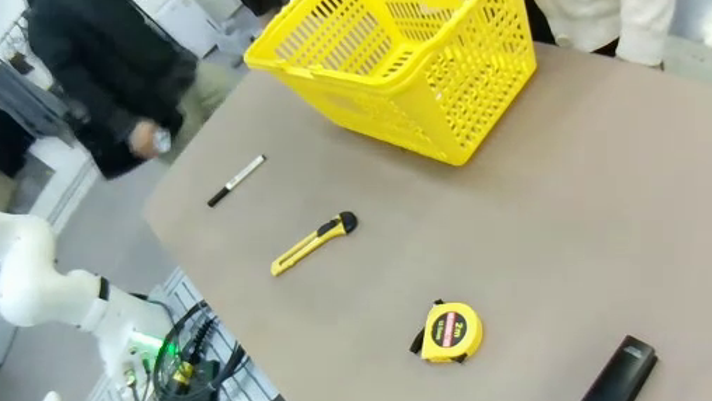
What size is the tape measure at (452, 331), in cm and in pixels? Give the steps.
Actual span ≈ 6.3 cm
Edges: (436, 362), (466, 306)
Apparent span = √((466 − 436)² + (362 − 306)²) = 64 px
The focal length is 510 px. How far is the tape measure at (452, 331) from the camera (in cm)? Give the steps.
Distance from the camera = focal length × actual span ÷ apparent span = 510 × 6.3 ÷ 64 = 50.2 cm
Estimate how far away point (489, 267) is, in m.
0.54
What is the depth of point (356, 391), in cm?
55.3
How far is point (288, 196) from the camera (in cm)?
78.1
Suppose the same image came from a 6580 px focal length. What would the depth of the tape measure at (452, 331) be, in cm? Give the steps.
Distance from the camera = focal length × actual span ÷ apparent span = 6580 × 6.3 ÷ 64 = 647.7 cm
